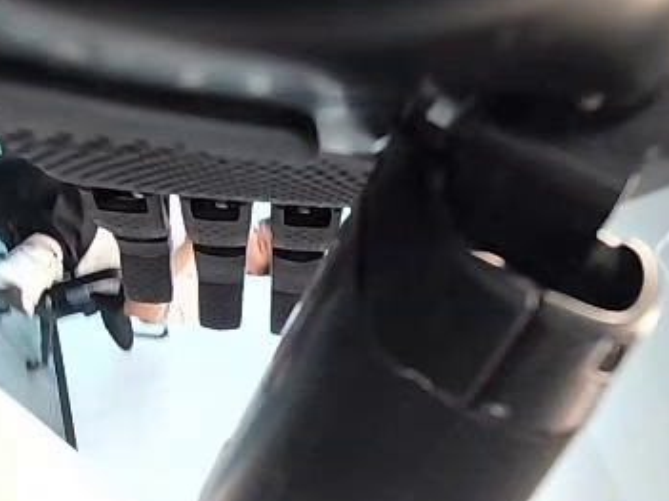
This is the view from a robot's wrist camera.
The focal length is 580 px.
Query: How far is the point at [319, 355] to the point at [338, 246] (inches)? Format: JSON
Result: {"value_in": 0.5}
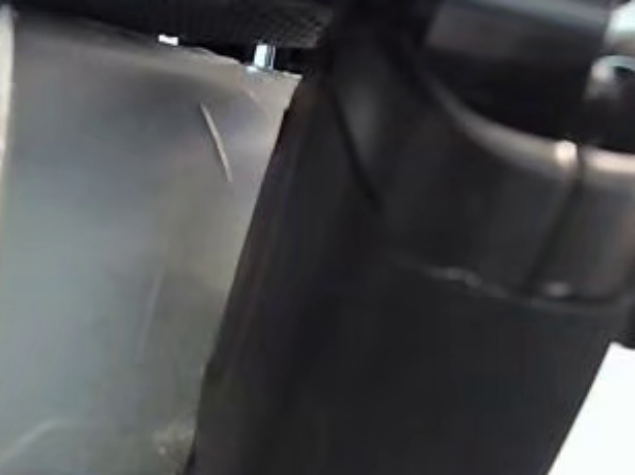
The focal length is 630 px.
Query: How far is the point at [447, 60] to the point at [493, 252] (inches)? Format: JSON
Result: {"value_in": 0.7}
